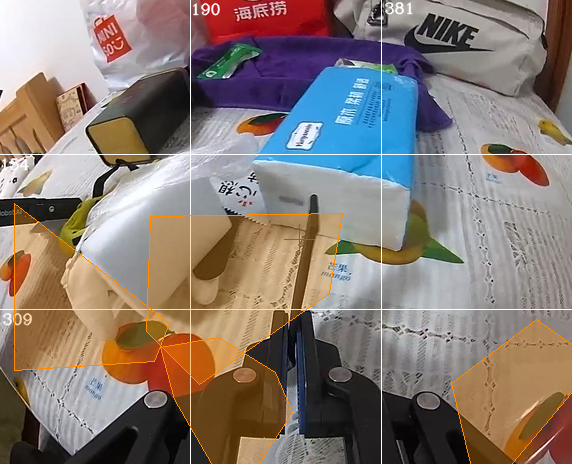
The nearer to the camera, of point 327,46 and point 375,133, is point 375,133.
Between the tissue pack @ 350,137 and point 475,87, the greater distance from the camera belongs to point 475,87.
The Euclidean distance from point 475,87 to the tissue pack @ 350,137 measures 34.7 cm.
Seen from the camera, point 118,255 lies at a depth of 12.6 cm.
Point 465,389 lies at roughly 10.7 cm from the camera.
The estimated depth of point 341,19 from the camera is 37.8 cm.
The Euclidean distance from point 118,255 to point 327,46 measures 43.4 cm.
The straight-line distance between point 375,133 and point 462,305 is 11.1 cm.
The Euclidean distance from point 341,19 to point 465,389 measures 52.2 cm.
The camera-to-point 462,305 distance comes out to 13.6 cm.
